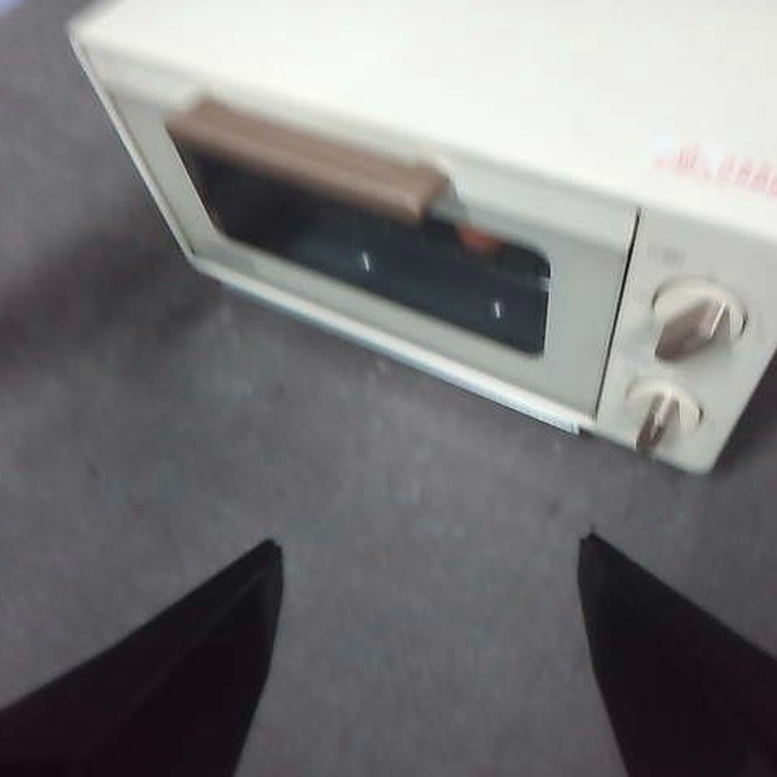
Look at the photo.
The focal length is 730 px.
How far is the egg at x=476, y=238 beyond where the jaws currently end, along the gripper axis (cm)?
24.3cm.
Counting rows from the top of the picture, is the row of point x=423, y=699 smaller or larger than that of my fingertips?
Larger.
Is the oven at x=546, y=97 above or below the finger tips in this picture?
Above.
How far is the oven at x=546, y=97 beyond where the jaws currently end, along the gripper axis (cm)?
22.1cm.
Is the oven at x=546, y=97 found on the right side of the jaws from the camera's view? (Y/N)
Y.
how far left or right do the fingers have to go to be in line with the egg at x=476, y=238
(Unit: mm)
Right 22mm.
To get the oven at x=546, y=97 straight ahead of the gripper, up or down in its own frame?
Up.
